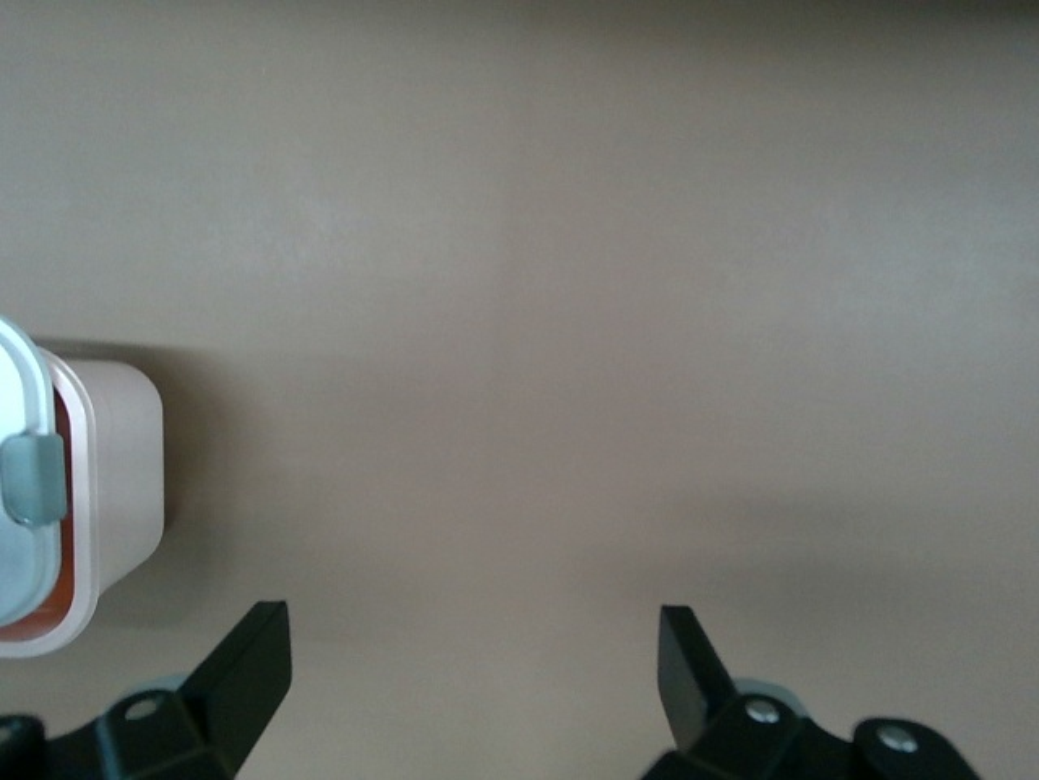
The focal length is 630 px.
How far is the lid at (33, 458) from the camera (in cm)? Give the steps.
Real size ~ 18.1 cm
Opposite edges: (33, 343), (33, 608)
Apparent size = 608 - 343 = 265 px
Depth = focal length * real size / apparent size = 630 * 18.1 / 265 = 43.0 cm
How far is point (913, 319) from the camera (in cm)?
56.7
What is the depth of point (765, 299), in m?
0.57
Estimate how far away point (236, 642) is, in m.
0.13
